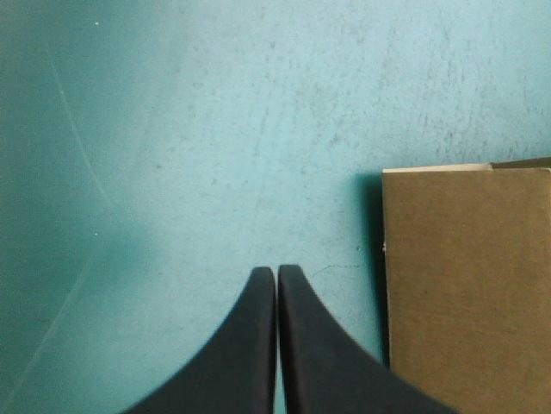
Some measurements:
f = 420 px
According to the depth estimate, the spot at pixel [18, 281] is 219 millimeters from the camera.
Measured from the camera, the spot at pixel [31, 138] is 224 millimeters away.
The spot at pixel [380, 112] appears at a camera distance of 322 millimeters.
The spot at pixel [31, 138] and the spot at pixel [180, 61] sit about 93 millimeters from each other.
